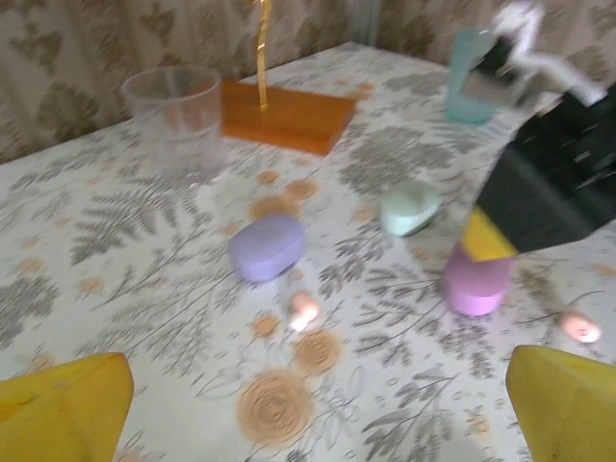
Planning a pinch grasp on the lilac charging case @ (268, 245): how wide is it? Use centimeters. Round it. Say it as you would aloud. six centimetres
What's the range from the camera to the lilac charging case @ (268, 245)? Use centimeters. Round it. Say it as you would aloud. twenty-seven centimetres
